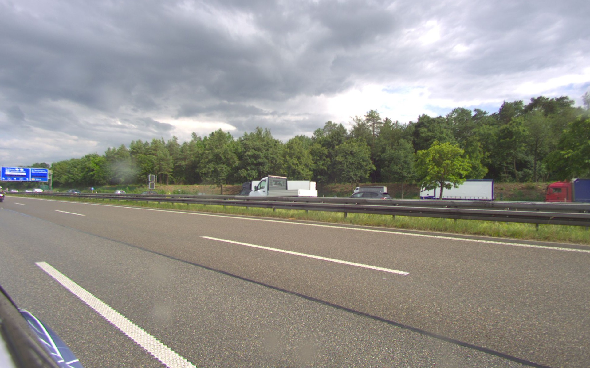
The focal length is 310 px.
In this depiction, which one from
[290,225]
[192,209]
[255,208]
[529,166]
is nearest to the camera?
[290,225]

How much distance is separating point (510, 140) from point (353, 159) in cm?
2909

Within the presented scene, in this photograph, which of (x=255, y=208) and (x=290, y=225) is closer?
(x=290, y=225)

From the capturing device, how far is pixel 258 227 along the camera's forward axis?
35.5 ft

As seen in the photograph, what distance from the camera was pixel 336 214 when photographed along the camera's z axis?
48.0 ft

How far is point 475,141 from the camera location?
5695 cm

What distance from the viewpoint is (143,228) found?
437 inches

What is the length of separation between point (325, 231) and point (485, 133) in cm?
6425

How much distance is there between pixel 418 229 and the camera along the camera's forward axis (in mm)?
9617

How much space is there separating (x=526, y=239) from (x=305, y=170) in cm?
5903

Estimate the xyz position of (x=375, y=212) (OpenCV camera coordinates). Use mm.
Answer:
(3024, 1028, 10940)

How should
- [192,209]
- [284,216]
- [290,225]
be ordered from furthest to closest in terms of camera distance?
[192,209] → [284,216] → [290,225]

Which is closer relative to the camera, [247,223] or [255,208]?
[247,223]

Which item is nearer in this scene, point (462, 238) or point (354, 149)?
point (462, 238)

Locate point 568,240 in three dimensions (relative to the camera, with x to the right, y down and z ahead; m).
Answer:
(6.67, 1.34, 7.36)

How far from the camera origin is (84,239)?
899cm

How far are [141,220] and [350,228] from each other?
9422mm

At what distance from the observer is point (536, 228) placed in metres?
8.09

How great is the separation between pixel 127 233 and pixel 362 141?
62754mm

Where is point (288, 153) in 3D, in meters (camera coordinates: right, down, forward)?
(-0.52, -6.23, 67.53)

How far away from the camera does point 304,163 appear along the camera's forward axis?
67.1 metres

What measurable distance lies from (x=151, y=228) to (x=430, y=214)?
31.9ft

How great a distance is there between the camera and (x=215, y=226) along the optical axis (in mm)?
11615
